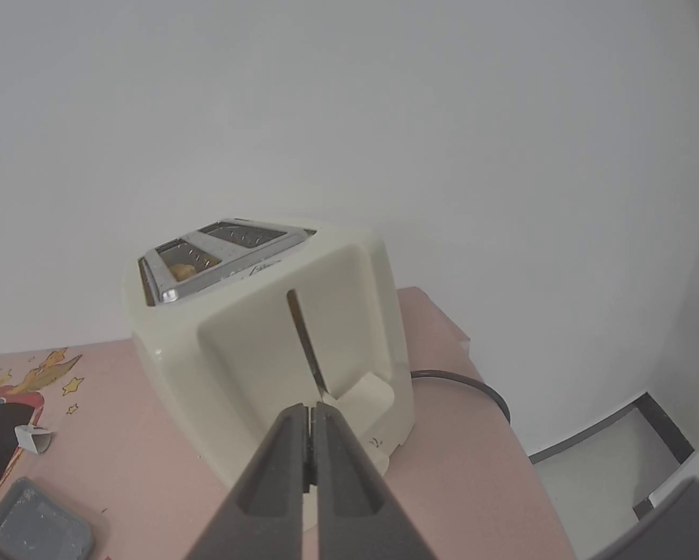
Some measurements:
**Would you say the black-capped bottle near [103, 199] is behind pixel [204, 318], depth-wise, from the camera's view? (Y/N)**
Not in view

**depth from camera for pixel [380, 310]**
Approximately 13.7 centimetres

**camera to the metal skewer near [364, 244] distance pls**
Metal skewer not visible

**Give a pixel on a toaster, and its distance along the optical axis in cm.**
[260, 337], 9.8 centimetres

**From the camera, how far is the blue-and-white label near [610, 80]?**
Blue-and-white label not found

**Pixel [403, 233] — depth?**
Approximately 35.7 centimetres

